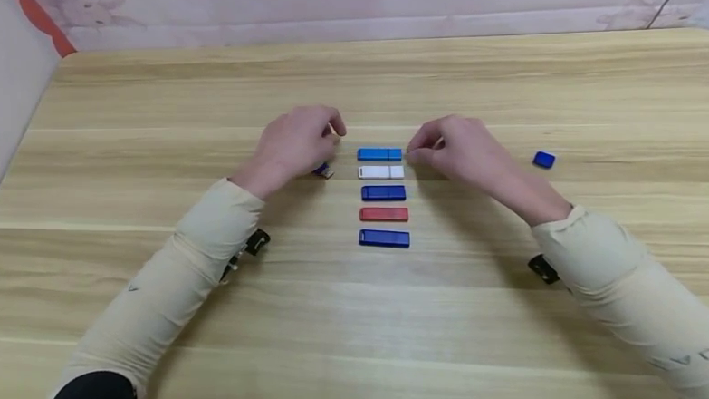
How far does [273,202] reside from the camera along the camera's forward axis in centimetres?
54.5

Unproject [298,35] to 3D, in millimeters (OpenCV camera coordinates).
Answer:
(-86, -288, 659)

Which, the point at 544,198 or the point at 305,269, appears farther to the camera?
the point at 305,269

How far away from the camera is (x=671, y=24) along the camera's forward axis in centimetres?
67.8

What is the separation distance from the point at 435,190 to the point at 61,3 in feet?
2.04

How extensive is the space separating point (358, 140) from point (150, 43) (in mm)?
395

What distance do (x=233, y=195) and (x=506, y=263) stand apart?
307mm

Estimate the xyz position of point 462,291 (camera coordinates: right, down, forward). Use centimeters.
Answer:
(11.1, 10.5, 49.8)

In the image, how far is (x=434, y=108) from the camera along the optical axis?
23.76 inches

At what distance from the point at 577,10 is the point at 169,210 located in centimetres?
65.2

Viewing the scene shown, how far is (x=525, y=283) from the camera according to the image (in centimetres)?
50.4

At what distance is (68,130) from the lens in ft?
1.85

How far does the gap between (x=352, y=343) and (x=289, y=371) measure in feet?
0.23

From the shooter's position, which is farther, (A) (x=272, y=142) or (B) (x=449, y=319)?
(B) (x=449, y=319)

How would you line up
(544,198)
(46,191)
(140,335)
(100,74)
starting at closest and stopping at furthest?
1. (140,335)
2. (544,198)
3. (46,191)
4. (100,74)

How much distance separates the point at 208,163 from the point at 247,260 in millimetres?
160

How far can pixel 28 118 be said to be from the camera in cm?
58.8

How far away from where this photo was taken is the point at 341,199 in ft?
1.78

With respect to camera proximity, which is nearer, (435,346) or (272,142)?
(272,142)

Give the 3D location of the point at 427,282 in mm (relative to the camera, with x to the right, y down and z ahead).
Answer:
(76, 97, 503)

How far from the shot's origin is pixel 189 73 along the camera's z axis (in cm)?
62.5

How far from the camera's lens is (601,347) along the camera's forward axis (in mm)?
481

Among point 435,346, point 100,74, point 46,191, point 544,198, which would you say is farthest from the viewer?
point 100,74
